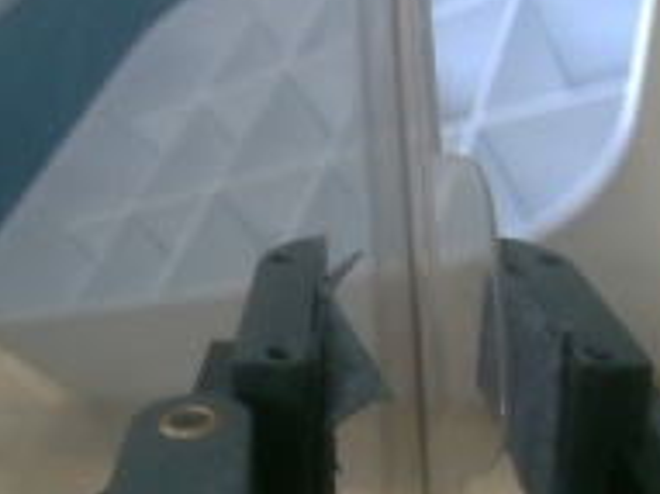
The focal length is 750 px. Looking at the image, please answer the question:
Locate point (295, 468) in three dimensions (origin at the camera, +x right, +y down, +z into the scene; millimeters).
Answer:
(-3, 22, 74)

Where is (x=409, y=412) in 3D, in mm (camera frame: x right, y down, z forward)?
(9, 20, 90)

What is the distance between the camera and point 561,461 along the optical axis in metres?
0.074

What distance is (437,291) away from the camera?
9.5 centimetres

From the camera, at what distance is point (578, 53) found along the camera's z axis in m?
0.297

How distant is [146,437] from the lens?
0.066 meters

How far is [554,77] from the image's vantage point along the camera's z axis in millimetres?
301

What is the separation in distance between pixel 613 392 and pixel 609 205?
0.114 metres

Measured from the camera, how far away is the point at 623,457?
71mm

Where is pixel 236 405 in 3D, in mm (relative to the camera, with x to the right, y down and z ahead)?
(-9, 15, 70)

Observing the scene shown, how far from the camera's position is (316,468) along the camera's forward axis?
0.077m

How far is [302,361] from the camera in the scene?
0.073 meters

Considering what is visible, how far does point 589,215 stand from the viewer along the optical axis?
175mm

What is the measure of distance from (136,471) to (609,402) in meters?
0.044

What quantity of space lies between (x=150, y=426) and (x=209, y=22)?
0.487ft
